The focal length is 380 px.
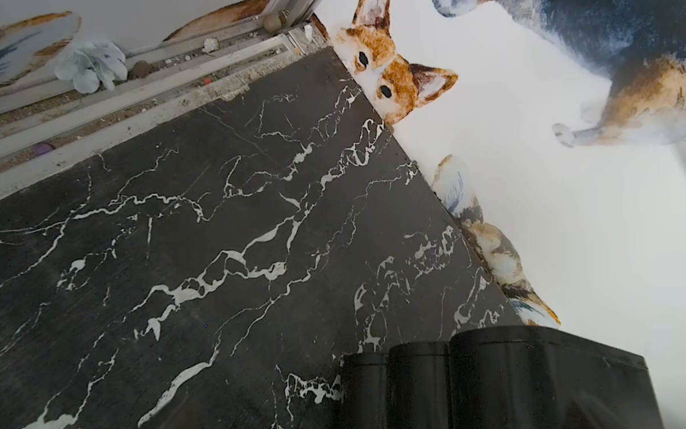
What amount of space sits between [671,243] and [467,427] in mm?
358

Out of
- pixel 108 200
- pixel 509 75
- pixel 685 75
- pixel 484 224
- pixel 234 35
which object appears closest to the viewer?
pixel 108 200

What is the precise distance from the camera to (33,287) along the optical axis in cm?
23.8

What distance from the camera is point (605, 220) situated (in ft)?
1.363

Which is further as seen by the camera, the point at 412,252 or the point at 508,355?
the point at 412,252

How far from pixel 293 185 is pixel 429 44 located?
224 mm

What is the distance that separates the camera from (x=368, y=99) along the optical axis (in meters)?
0.508

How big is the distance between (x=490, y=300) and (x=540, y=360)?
1.000 ft

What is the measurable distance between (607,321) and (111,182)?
56.8cm

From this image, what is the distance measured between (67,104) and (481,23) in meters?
0.380

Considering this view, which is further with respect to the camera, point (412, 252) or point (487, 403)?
point (412, 252)

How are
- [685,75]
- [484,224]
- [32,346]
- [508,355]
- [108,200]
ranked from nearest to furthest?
[508,355] → [32,346] → [108,200] → [685,75] → [484,224]

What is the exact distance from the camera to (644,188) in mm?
376

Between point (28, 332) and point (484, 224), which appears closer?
point (28, 332)

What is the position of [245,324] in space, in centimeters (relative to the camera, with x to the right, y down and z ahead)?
(-7.0, 7.6, 29.7)

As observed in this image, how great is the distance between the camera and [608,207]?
40.7 cm

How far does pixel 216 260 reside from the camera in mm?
302

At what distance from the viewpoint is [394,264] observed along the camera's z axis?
40.8 cm

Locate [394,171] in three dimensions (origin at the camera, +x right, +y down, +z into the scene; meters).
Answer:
(0.065, -0.050, 0.460)

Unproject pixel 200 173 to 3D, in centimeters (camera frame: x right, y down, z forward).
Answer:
(-11.0, -3.1, 31.7)

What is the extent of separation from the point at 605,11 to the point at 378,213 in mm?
283

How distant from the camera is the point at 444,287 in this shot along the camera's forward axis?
1.450 feet

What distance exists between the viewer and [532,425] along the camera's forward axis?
187 mm
